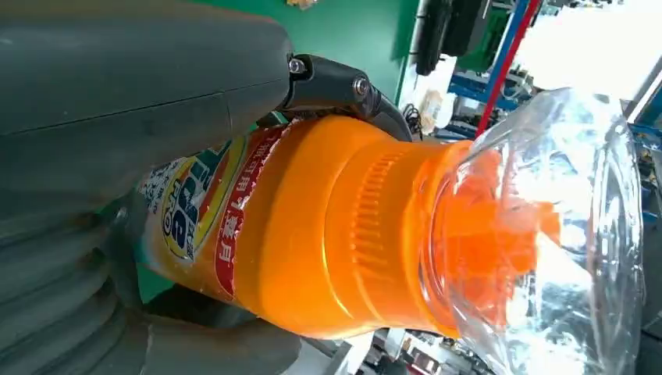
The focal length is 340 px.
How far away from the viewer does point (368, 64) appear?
2.043 ft

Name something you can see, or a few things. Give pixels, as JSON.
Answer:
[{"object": "bottle", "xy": [312, 226]}]

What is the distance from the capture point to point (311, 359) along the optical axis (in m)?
1.42
